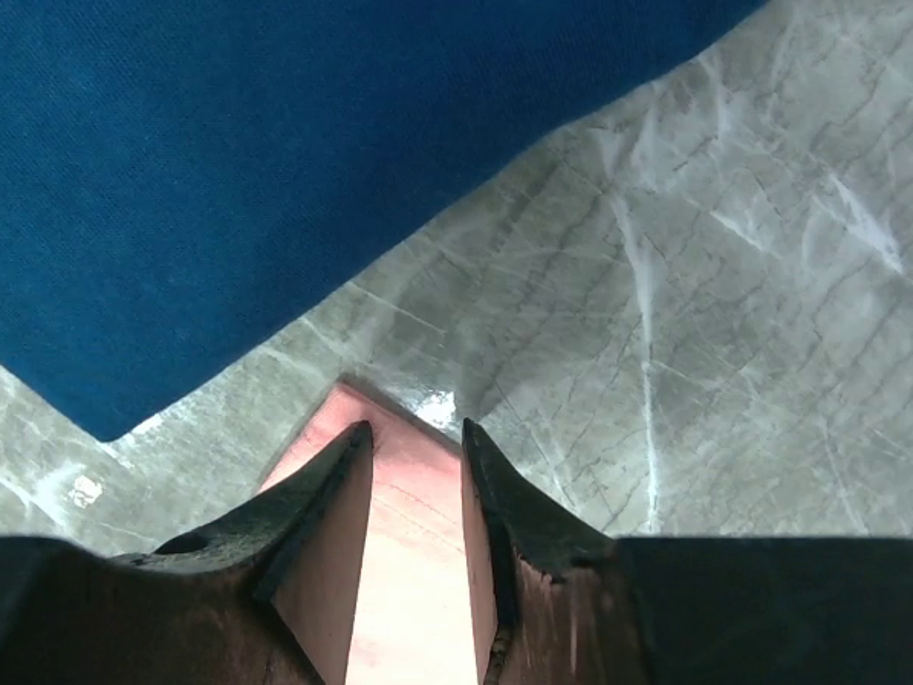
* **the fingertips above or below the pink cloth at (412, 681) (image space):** above
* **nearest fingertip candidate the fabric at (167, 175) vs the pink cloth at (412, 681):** the fabric
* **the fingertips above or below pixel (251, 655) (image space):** above
